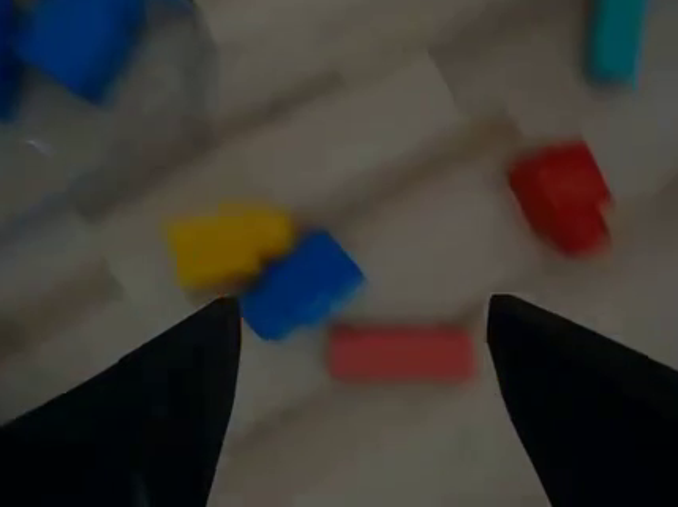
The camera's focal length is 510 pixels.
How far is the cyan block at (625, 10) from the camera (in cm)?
28.0
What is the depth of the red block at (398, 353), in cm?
27.4
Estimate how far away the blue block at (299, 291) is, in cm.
24.4
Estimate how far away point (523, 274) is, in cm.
28.8
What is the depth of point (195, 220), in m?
0.240
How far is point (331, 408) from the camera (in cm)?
27.8
